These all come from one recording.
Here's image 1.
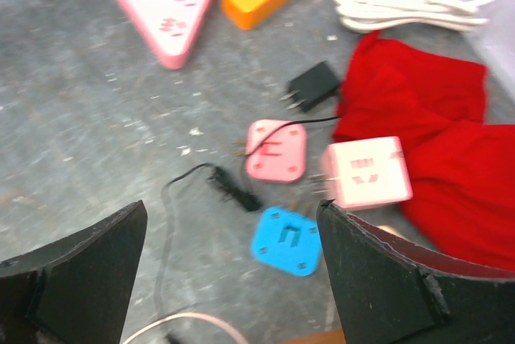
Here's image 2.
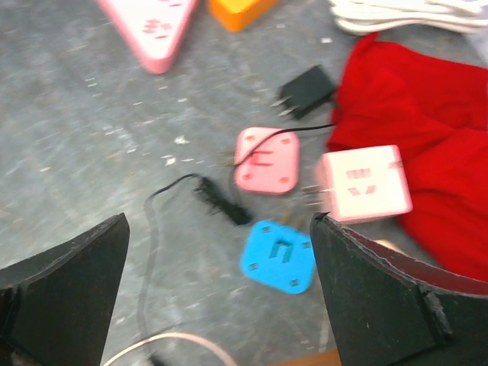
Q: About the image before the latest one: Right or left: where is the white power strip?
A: right
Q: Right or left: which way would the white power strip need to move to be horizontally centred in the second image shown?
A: left
